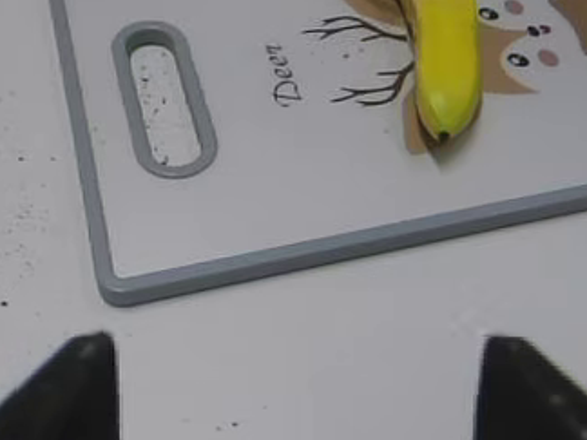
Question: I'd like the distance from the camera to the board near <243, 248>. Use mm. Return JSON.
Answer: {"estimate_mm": 408}

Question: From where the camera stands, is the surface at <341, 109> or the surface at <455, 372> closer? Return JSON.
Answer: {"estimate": "surface at <455, 372>"}

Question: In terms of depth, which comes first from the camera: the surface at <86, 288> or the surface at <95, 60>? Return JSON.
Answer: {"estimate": "surface at <86, 288>"}

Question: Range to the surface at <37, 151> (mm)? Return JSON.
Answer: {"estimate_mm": 439}

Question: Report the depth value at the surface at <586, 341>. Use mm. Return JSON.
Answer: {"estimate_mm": 397}

